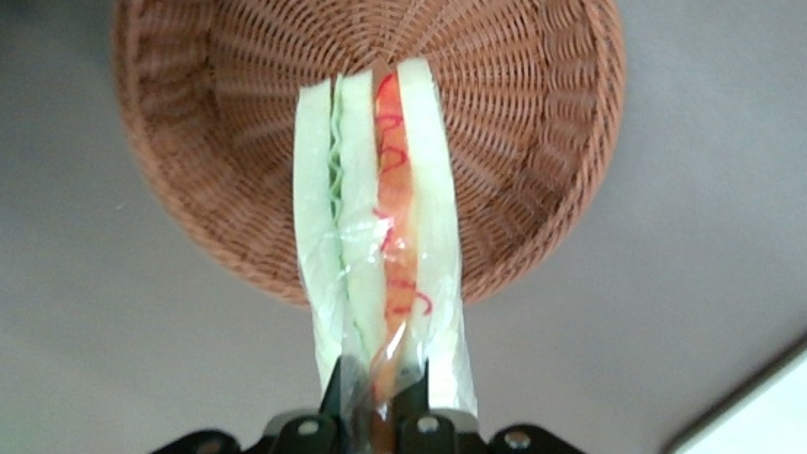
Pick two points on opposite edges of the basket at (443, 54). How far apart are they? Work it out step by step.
Real size ~ 28.7 cm
Endpoints: (114, 60), (622, 51)
Size in pixels = sqrt((622 - 114)**2 + (60 - 51)**2) = 508 px
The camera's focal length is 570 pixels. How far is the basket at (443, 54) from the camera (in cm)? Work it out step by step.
Distance from the camera = focal length * real size / size in pixels = 570 * 28.7 / 508 = 32.2 cm
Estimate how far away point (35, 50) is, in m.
0.368
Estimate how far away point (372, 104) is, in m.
0.155
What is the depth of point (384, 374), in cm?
13.2
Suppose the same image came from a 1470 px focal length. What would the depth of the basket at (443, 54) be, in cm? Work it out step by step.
Distance from the camera = focal length * real size / size in pixels = 1470 * 28.7 / 508 = 83.0 cm
